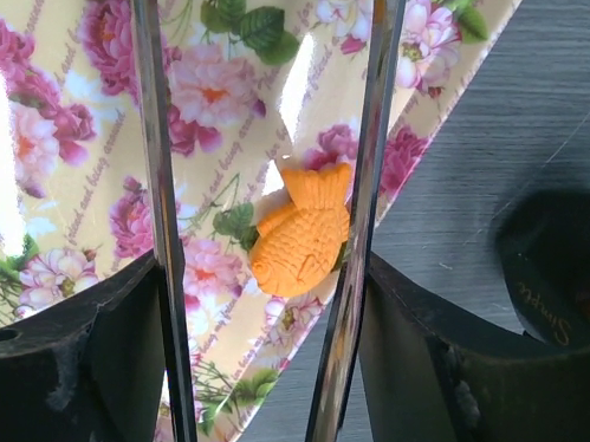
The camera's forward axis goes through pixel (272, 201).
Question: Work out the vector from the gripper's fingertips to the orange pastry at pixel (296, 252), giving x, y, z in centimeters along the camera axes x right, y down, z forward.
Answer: (1.2, 0.3, 4.1)

